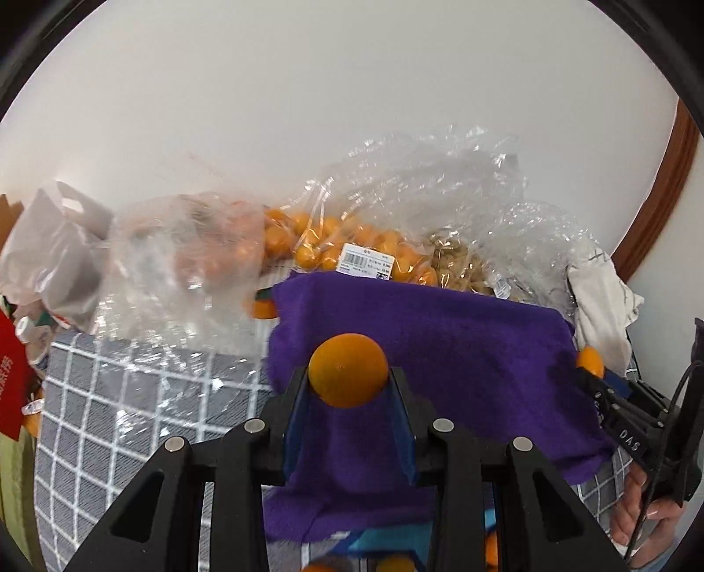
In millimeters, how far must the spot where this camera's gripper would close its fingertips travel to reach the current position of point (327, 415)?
87

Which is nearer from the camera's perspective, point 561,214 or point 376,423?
point 376,423

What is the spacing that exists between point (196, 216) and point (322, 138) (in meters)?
0.17

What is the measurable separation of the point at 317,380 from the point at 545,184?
0.45m

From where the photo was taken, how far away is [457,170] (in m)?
0.29

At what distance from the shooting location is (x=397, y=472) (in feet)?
0.59

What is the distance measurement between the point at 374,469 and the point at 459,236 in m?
0.28

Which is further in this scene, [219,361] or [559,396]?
[559,396]

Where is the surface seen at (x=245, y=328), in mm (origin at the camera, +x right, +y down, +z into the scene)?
(-94, 20, 238)

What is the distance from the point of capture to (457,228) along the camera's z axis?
31.8 centimetres

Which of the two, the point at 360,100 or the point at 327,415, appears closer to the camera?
the point at 327,415

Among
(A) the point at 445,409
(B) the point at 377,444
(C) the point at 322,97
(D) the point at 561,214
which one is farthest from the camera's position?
(D) the point at 561,214

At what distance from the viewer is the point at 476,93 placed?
227mm

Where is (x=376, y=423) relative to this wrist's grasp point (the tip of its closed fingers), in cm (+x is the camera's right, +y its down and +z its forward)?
(2.4, 6.0, 7.2)

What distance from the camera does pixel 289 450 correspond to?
0.07 meters

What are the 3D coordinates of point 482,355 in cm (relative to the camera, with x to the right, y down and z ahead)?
(14.4, 5.3, 26.1)

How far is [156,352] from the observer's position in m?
0.20

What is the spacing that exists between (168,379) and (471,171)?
0.40 meters

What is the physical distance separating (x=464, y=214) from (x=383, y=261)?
13.6 cm

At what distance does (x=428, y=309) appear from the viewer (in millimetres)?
269

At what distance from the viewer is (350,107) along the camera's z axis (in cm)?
25.1

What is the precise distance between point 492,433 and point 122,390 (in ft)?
1.12

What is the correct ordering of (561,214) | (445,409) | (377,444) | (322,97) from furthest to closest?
(561,214)
(322,97)
(445,409)
(377,444)

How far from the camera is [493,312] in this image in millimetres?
278

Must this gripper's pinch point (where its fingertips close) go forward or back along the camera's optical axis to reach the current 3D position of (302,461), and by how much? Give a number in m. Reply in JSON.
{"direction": "forward", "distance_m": 0.022}

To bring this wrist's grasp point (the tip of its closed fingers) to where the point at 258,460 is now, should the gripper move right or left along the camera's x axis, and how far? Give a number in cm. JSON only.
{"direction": "left", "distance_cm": 2.5}

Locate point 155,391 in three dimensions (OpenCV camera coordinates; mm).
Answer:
(-164, 73, 181)
